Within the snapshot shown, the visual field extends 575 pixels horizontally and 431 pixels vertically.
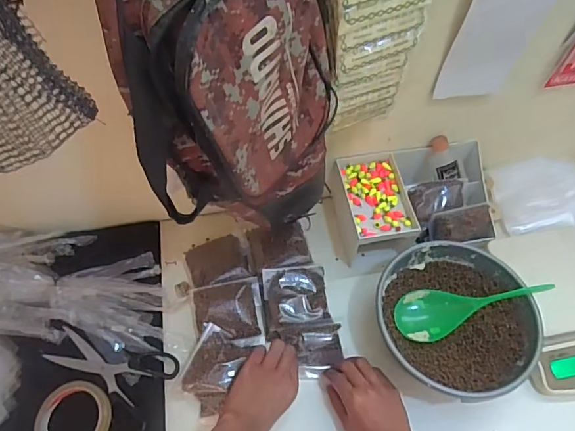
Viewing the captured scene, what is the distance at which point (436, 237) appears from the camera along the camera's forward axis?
0.696 m

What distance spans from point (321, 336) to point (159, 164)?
378mm

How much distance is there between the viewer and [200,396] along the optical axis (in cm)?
58.1

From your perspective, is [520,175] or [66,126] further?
[520,175]

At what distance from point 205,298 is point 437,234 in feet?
1.201

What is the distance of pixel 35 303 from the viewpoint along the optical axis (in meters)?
0.625

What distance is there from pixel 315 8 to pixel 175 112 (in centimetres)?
14.6

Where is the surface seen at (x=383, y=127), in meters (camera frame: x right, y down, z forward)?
(0.141, -0.130, 0.663)

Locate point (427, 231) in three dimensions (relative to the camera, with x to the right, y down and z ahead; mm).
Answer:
(217, 25, 703)

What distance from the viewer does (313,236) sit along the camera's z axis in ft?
2.400

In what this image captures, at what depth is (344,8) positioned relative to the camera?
1.293ft

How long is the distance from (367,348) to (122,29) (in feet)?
1.707

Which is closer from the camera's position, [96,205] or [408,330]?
[408,330]

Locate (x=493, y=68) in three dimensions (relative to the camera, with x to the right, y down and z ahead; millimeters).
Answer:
(262, -188, 580)

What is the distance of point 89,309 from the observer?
0.631m

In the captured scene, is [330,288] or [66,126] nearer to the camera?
[66,126]

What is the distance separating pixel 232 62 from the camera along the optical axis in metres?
0.320

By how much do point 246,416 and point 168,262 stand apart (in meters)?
0.290

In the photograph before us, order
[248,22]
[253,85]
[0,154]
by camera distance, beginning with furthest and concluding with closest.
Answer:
[253,85], [248,22], [0,154]

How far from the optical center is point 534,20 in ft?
1.674

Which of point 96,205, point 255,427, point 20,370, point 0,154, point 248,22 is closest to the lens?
point 0,154

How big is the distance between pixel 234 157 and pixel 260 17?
11.4 cm

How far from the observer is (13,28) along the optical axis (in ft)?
0.673
